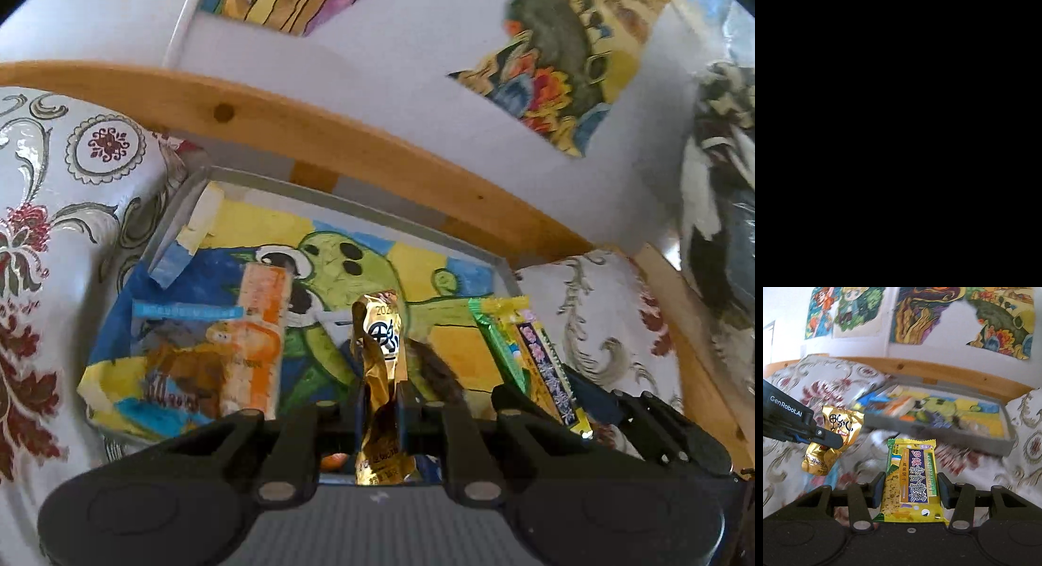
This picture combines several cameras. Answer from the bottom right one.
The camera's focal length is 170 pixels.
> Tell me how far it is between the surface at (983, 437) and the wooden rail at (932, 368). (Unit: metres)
The distance is about 0.33 metres.
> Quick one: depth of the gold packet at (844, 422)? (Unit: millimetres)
Approximately 206 millimetres.
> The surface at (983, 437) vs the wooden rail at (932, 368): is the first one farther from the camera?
No
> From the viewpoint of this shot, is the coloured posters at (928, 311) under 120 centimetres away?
Yes
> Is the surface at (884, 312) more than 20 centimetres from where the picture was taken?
Yes
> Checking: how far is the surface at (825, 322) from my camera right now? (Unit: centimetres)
Maybe 67 centimetres.
